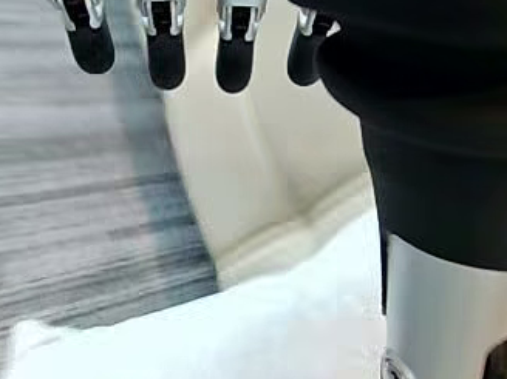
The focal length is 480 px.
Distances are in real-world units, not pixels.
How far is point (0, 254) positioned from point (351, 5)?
43.1cm

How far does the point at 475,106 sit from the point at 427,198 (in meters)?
0.013

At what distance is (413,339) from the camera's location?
0.239 ft

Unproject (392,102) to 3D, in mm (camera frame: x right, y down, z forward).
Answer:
(15, -10, 55)

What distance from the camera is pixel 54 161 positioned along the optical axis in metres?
0.463

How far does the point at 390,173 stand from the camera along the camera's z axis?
0.062 meters

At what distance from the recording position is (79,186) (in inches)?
18.33

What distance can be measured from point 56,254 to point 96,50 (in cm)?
30.7

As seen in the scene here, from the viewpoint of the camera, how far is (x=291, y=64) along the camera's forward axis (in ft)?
0.556

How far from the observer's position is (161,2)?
16.0cm

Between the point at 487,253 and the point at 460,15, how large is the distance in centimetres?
2.7

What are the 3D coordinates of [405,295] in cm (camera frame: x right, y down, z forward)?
(2.1, 1.4, 7.0)

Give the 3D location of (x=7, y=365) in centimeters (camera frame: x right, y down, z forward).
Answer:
(-20.1, 14.5, 38.0)

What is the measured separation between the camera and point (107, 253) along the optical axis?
1.495 feet

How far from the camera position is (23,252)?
16.47 inches

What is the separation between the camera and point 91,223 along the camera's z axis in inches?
18.05
